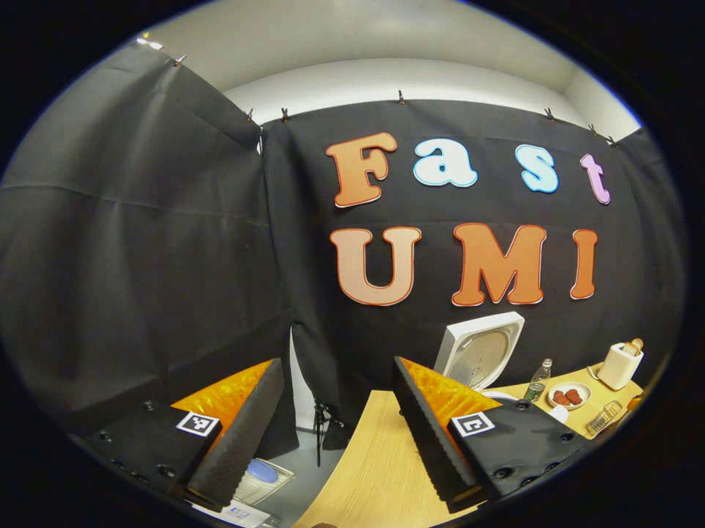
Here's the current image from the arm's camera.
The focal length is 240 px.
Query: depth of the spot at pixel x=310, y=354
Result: 953 millimetres
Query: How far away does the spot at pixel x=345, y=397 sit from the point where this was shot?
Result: 1018 millimetres
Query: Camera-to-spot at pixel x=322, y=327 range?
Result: 971 millimetres
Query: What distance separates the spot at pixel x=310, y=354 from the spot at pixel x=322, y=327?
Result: 154 millimetres
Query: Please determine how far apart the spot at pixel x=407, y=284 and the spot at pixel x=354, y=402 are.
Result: 775 millimetres
